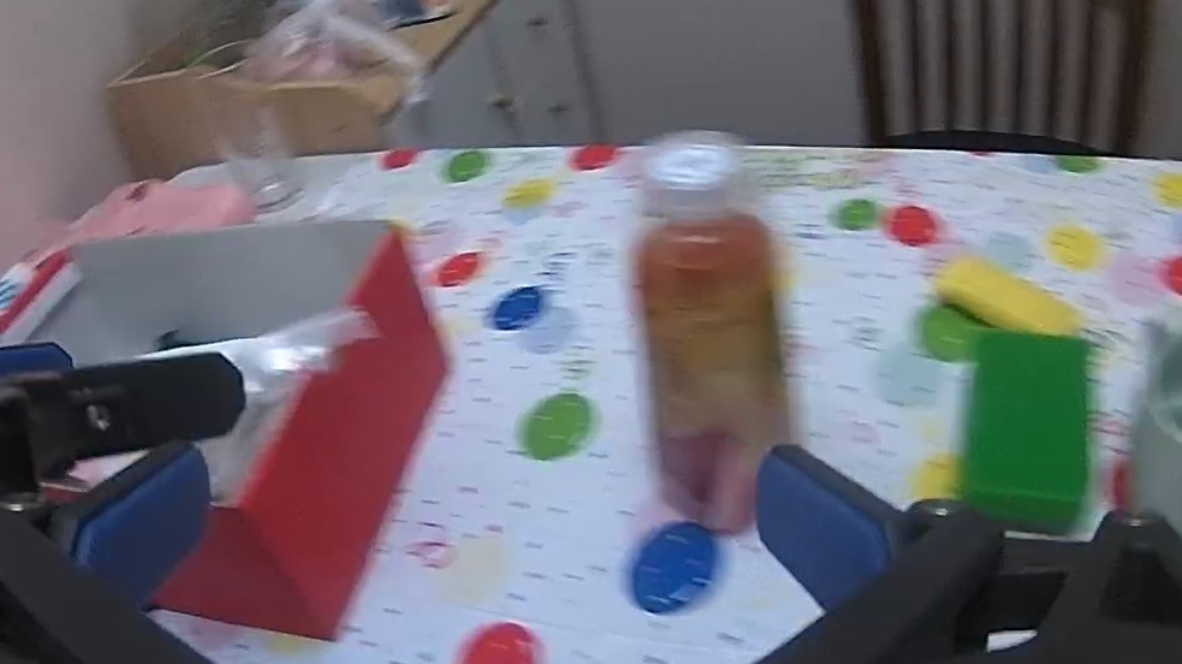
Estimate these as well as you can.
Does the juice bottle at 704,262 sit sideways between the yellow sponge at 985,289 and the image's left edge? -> yes
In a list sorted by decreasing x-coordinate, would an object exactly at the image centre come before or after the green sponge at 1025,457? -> after
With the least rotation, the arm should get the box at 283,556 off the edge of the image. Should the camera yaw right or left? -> right
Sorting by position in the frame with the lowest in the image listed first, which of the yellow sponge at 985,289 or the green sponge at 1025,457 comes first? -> the green sponge
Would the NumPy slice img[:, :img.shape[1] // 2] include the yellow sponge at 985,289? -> no
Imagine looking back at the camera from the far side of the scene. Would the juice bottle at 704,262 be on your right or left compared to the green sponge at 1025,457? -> right
